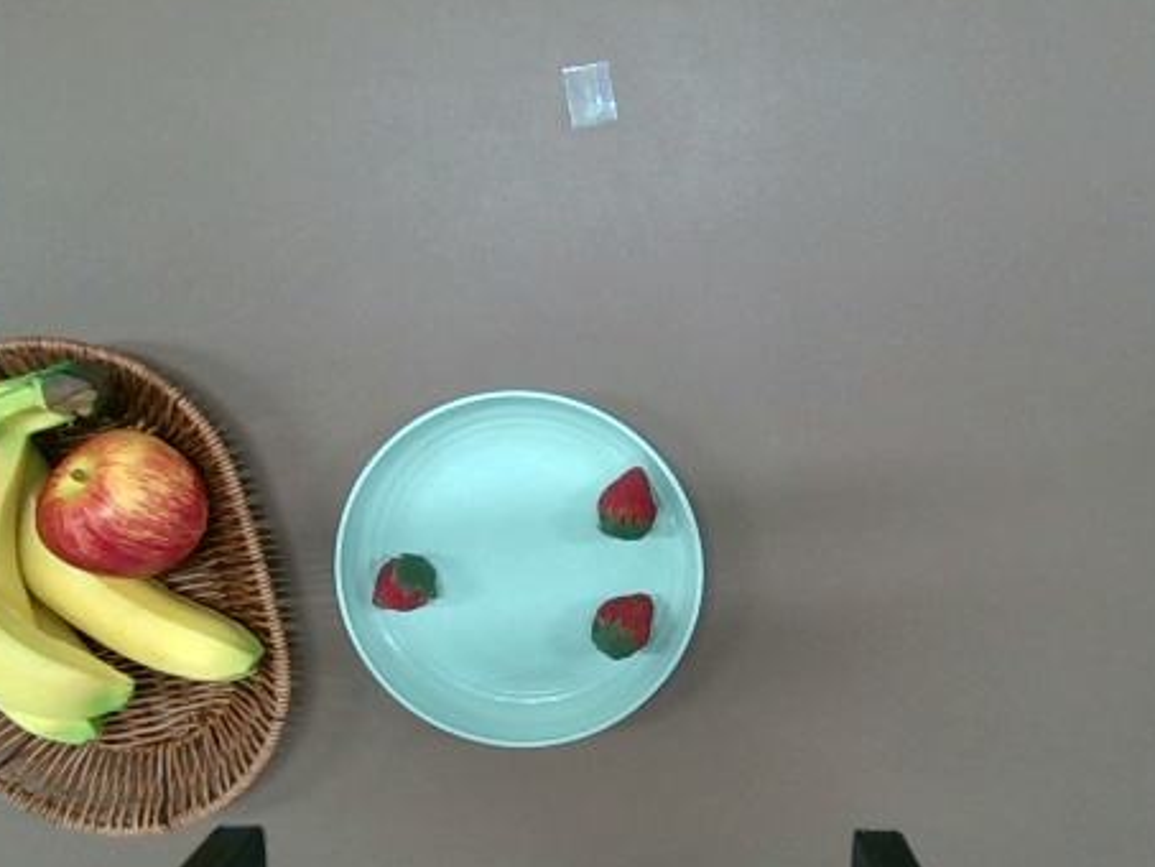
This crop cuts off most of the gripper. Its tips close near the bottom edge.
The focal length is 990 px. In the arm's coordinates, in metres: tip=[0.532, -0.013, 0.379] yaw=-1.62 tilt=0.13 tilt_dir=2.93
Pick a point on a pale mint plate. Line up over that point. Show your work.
Pale mint plate: at (490, 485)
Spot straight below the gripper: (619, 446)
Gap right in the picture ≈ -0.072 m
Gap up in the picture ≈ -0.023 m
Picture right, in the arm's axes = (cos(yaw), sin(yaw)) = (cos(-1.62), sin(-1.62)) = (-0.049, -0.999)
Picture up, in the arm's axes = (-sin(yaw), cos(yaw)) = (0.999, -0.049)
Move = gap right · picture right + gap up · picture up = -0.072 · (-0.049, -0.999) + (-0.023) · (0.999, -0.049) = (-0.019, 0.073) m
New position = tip + move = (0.532, -0.013) + (-0.019, 0.073) = (0.513, 0.060) m
Distance to move = √((-0.019)² + 0.073²) = 0.075 m
Already lined up (within 0.02 m)? 0.075 ≥ 0.02, so no
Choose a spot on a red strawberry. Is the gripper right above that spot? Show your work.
Red strawberry: at (625, 506)
Spot straight below the gripper: (619, 446)
Gap right in the picture ≈ 0.002 m
Gap up in the picture ≈ -0.028 m
Picture right, in the arm's axes = (cos(yaw), sin(yaw)) = (cos(-1.62), sin(-1.62)) = (-0.049, -0.999)
Picture up, in the arm's axes = (-sin(yaw), cos(yaw)) = (0.999, -0.049)
Move = gap right · picture right + gap up · picture up = 0.002 · (-0.049, -0.999) + (-0.028) · (0.999, -0.049) = (-0.028, -0.001) m
New position = tip + move = (0.532, -0.013) + (-0.028, -0.001) = (0.504, -0.014) m
Distance to move = √((-0.028)² + (-0.001)²) = 0.028 m
Lined up (within 0.02 m)? 0.028 ≥ 0.02, so no
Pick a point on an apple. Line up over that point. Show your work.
Apple: at (121, 511)
Spot straight below the gripper: (619, 446)
Gap right in the picture ≈ -0.239 m
Gap up in the picture ≈ -0.017 m
Picture right, in the arm's axes = (cos(yaw), sin(yaw)) = (cos(-1.62), sin(-1.62)) = (-0.049, -0.999)
Picture up, in the arm's axes = (-sin(yaw), cos(yaw)) = (0.999, -0.049)
Move = gap right · picture right + gap up · picture up = -0.239 · (-0.049, -0.999) + (-0.017) · (0.999, -0.049) = (-0.005, 0.240) m
New position = tip + move = (0.532, -0.013) + (-0.005, 0.240) = (0.527, 0.227) m
Distance to move = √((-0.005)² + 0.240²) = 0.240 m
Already lined up (within 0.02 m)? 0.240 ≥ 0.02, so no
